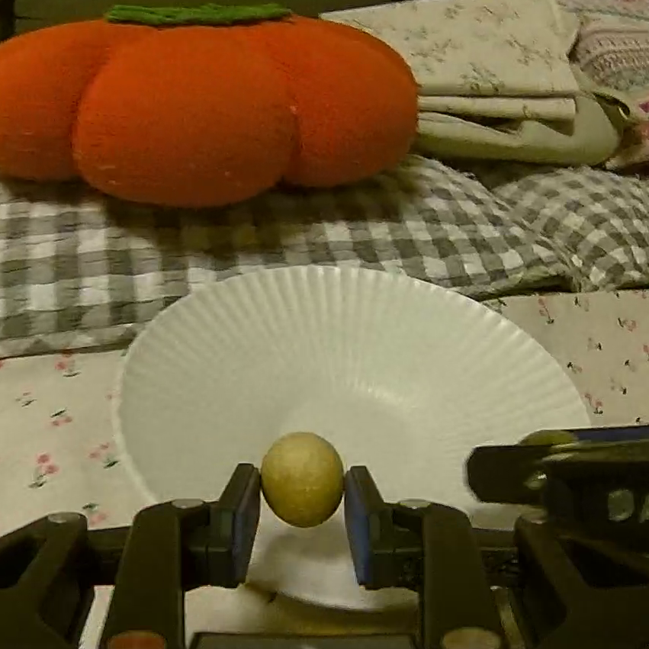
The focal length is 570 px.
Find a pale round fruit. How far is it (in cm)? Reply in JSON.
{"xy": [300, 470], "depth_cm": 14.8}
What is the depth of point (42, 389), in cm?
27.2
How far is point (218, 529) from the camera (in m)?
0.10
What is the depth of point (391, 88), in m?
0.34
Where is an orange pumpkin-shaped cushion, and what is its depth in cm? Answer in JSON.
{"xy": [177, 116], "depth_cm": 27.7}
